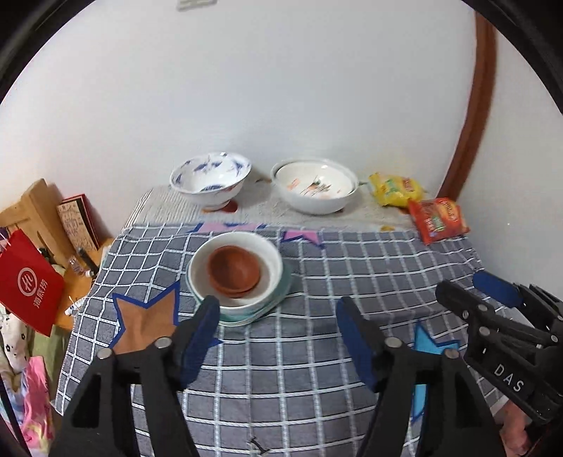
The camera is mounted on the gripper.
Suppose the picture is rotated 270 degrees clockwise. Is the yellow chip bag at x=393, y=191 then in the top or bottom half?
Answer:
top
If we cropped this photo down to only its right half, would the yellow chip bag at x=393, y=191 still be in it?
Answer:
yes
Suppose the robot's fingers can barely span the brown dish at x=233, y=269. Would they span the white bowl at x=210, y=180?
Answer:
no
